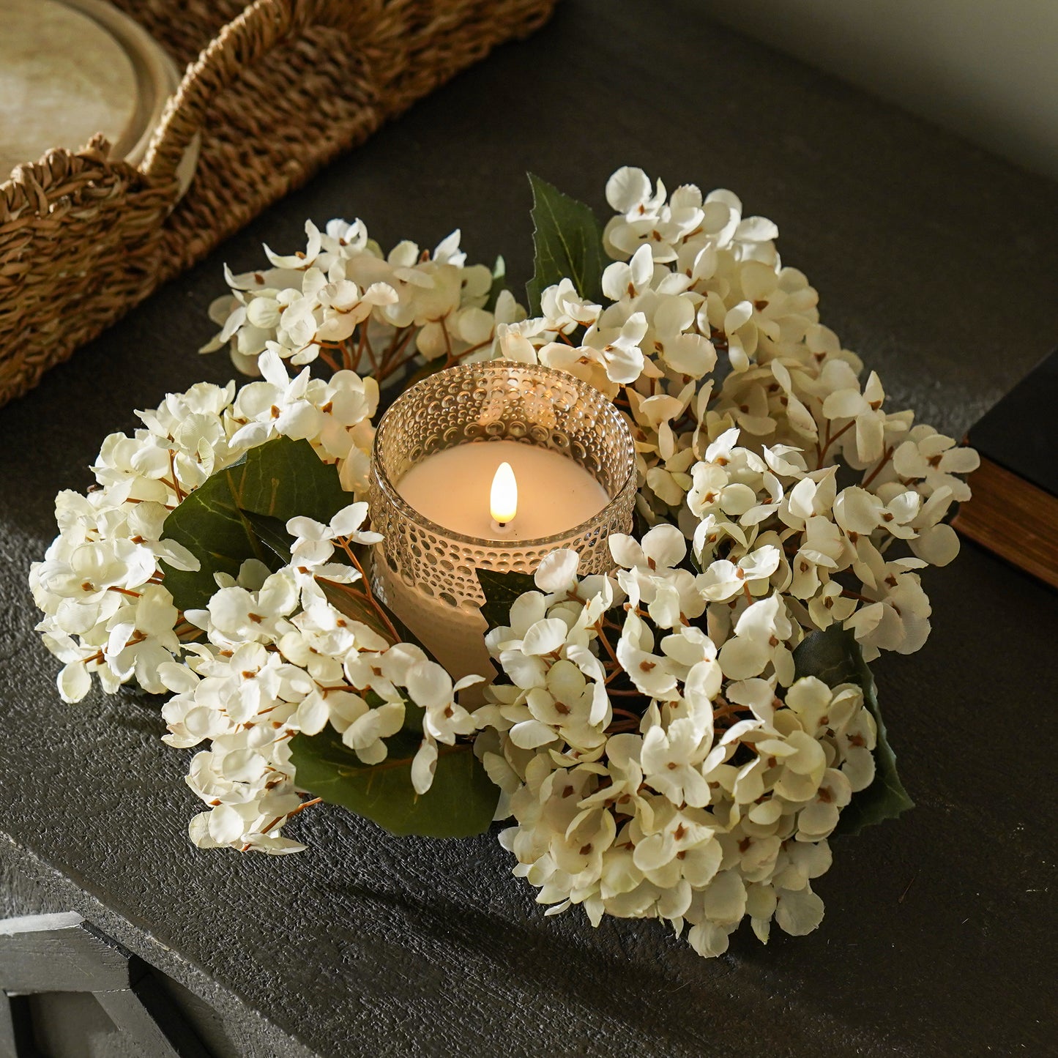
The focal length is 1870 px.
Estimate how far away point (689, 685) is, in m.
0.606
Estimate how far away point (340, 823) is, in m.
0.732
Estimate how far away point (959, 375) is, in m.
0.934
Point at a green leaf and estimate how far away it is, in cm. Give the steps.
Position in the image: (394, 784)
Edges: (292, 761), (495, 807)
Apparent size = sqrt((495 - 292)^2 + (807 - 761)^2) = 208 px
True size: about 7.1 cm
Depth = focal length * true size / apparent size = 1870 * 7.1 / 208 = 63.8 cm
